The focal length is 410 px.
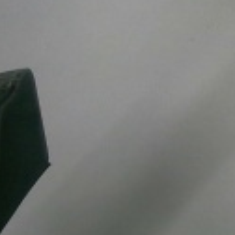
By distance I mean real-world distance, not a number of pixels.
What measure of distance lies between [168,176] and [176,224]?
18mm

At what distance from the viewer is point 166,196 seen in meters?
0.148

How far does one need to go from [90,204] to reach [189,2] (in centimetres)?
7.9

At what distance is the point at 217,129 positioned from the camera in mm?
147

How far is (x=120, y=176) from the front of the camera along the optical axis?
0.482ft

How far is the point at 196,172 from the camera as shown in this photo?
5.80 inches

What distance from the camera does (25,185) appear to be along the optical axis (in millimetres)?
84

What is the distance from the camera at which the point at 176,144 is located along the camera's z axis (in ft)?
0.482

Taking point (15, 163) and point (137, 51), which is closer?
point (15, 163)

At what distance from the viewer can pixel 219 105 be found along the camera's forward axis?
0.480 ft

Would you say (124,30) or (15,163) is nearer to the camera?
(15,163)

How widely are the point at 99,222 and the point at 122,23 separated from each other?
7.0 cm

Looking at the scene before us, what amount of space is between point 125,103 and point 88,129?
0.60 inches

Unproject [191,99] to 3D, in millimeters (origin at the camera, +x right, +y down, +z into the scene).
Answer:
(27, -6, 146)

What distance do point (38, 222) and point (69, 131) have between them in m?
0.032

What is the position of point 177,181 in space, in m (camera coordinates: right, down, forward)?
(0.022, 0.023, 0.147)

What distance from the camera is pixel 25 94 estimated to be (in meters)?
0.080

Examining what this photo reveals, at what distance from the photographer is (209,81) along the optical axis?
0.479 ft

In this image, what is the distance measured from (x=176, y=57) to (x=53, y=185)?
6.1cm

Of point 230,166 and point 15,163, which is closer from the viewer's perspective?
point 15,163

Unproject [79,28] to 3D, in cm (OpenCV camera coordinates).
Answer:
(-1.2, -3.0, 14.4)
